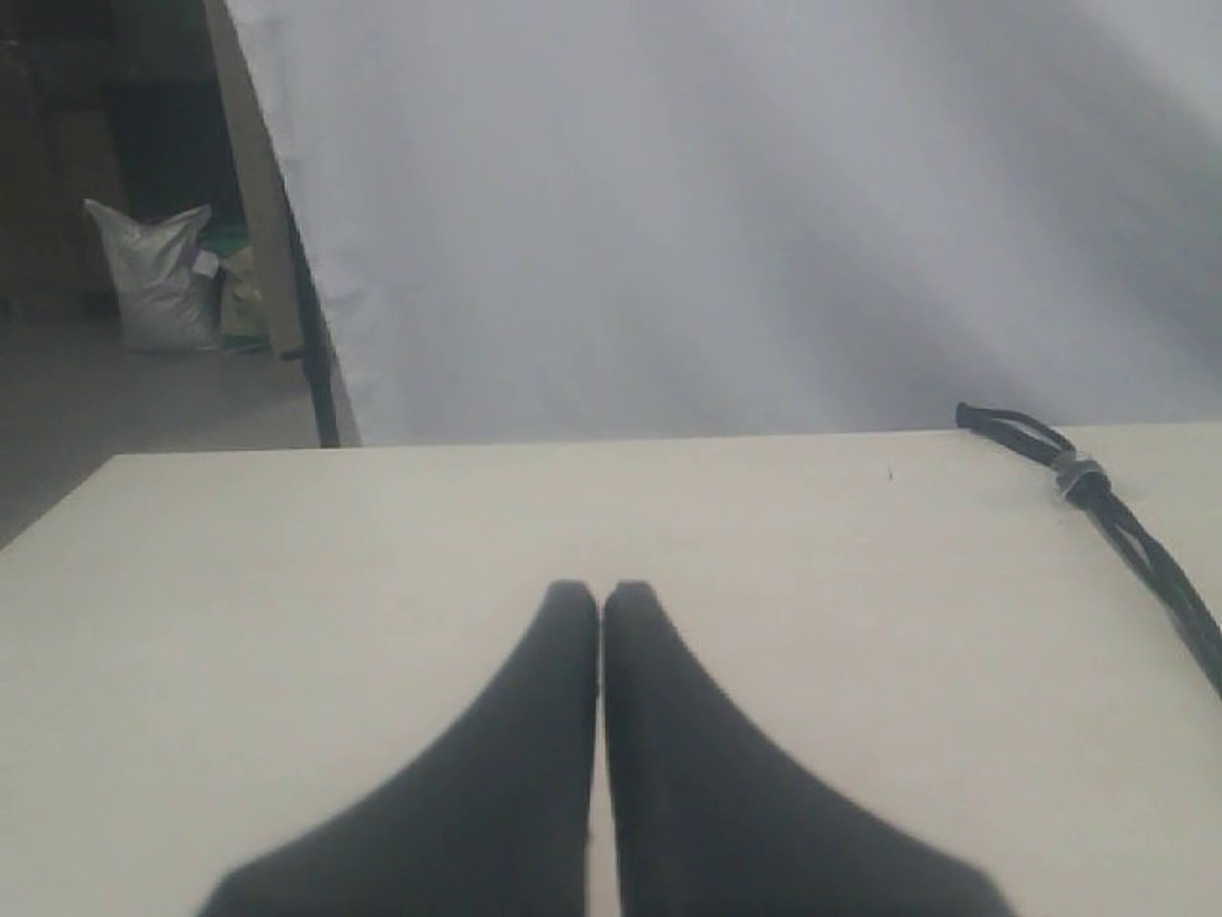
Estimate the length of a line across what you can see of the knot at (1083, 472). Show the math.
True size ~ 2.8 cm
Endpoints: (1060, 489), (1097, 462)
Apparent size = sqrt((1097 - 1060)**2 + (489 - 462)**2) = 46 px
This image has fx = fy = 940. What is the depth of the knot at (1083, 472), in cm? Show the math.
Distance from the camera = focal length * true size / apparent size = 940 * 2.8 / 46 = 57.2 cm
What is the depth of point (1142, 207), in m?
0.914
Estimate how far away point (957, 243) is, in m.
0.931
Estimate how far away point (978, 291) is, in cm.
94.6
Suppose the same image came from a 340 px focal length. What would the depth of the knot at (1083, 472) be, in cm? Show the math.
Distance from the camera = focal length * true size / apparent size = 340 * 2.8 / 46 = 20.7 cm
